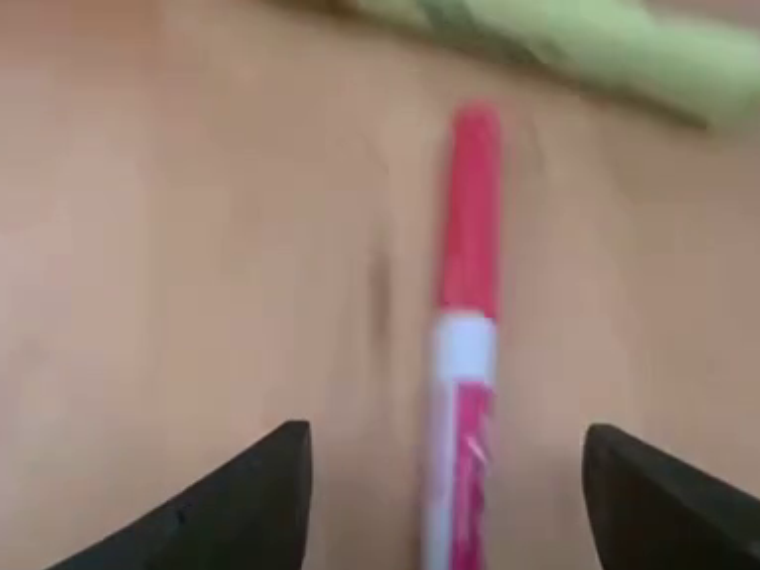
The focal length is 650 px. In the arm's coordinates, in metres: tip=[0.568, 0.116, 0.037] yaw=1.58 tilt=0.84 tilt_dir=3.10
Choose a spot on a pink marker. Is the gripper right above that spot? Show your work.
Pink marker: pixel (459, 336)
Spot straight below the gripper: (446, 477)
Error right in the image ≈ 0.003 m
Error up in the image ≈ 0.027 m
Image right, in the arm's axes = (cos(yaw), sin(yaw)) = (cos(1.58), sin(1.58)) = (-0.009, 1.000)
Image up, in the arm's axes = (-sin(yaw), cos(yaw)) = (-1.000, -0.009)
Move = error right × image right + error up × image up = 0.003 × (-0.009, 1.000) + 0.027 × (-1.000, -0.009) = (-0.027, 0.003) m
Goal = tip + move = (0.568, 0.116) + (-0.027, 0.003) = (0.541, 0.119) m
Distance to move = √((-0.027)² + 0.003²) = 0.027 m
Lined up (within 0.02 m)? 0.027 ≥ 0.02, so no
